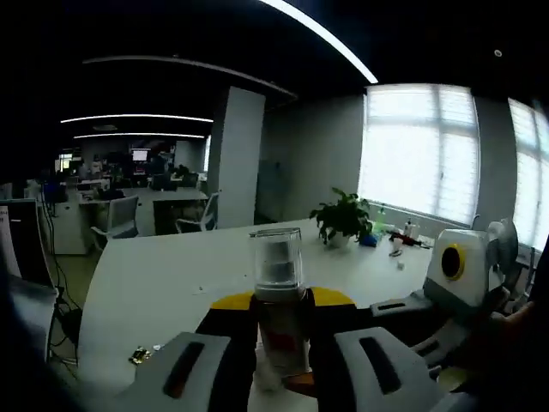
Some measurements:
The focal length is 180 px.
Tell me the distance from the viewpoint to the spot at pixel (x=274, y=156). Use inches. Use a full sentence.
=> Looking through the camera, the spot at pixel (x=274, y=156) is about 154.1 in away.
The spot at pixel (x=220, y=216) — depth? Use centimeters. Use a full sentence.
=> The spot at pixel (x=220, y=216) is at a depth of 304.2 cm.
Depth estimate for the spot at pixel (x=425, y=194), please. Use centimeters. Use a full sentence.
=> Along the camera's viewing axis, the spot at pixel (x=425, y=194) is 173.5 cm out.
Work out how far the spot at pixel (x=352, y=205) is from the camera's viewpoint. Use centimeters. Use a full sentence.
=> The range from the camera to the spot at pixel (x=352, y=205) is 102.8 cm.
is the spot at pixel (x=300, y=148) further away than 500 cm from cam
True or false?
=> false
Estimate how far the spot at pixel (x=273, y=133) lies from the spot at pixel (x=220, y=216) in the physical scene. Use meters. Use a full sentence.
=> The straight-line distance between the spot at pixel (x=220, y=216) and the spot at pixel (x=273, y=133) is 2.233 m.
